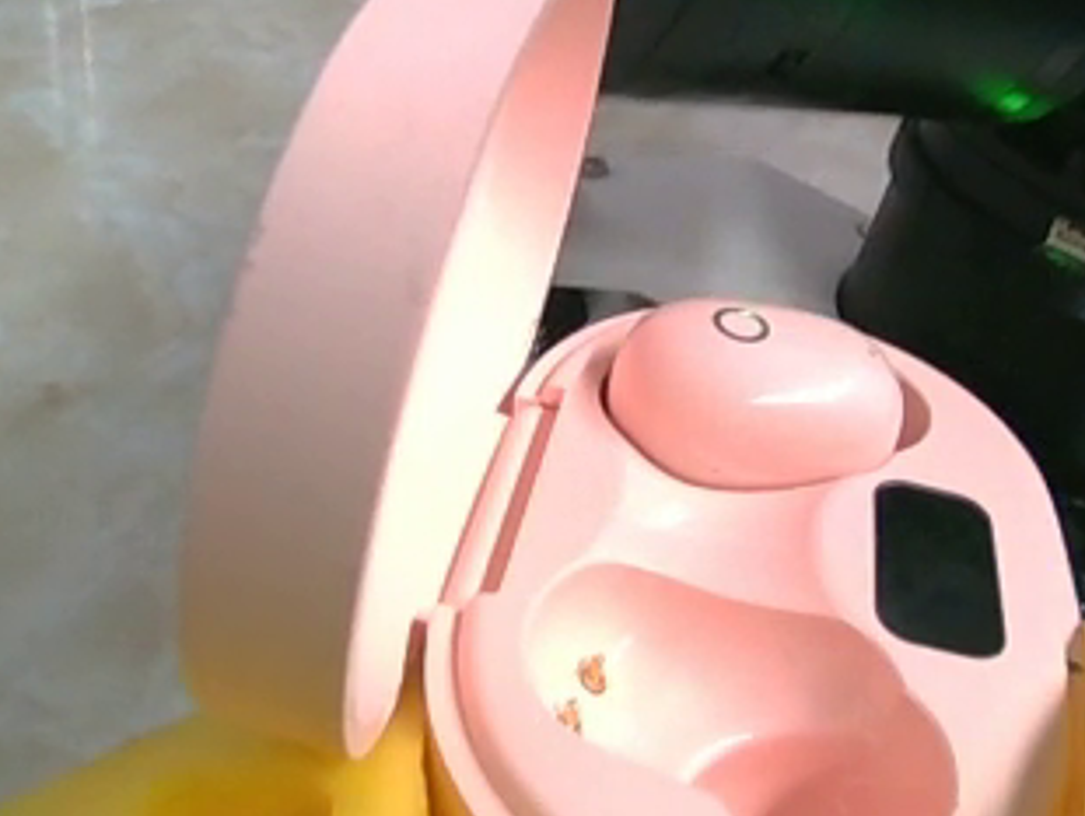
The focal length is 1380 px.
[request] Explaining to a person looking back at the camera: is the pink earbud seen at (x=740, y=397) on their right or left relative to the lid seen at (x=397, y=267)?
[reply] left
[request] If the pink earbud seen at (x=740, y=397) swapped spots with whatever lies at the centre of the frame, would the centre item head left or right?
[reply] right
